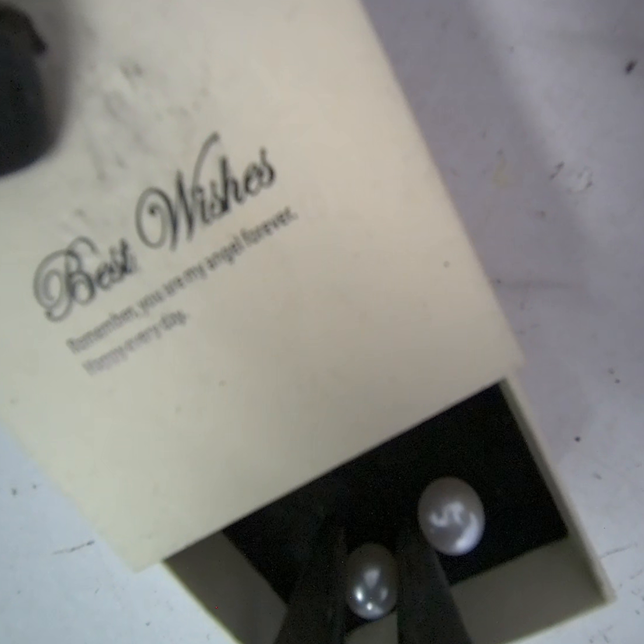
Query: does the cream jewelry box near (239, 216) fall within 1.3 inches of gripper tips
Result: no
